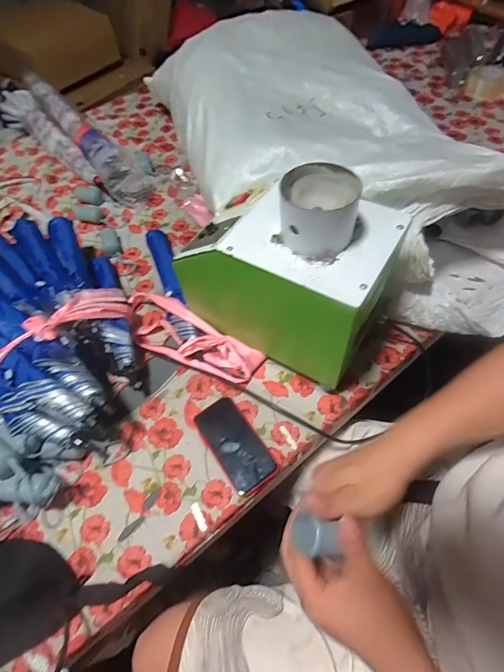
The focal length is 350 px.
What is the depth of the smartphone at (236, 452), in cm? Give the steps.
Edges: (209, 405), (261, 487)
Physical span across the view: about 14.9 cm
Span in the image = sqrt((261 - 209)^2 + (487 - 405)^2) = 97 px
Distance = focal length * physical span / span in the image = 350 * 14.9 / 97 = 53.8 cm
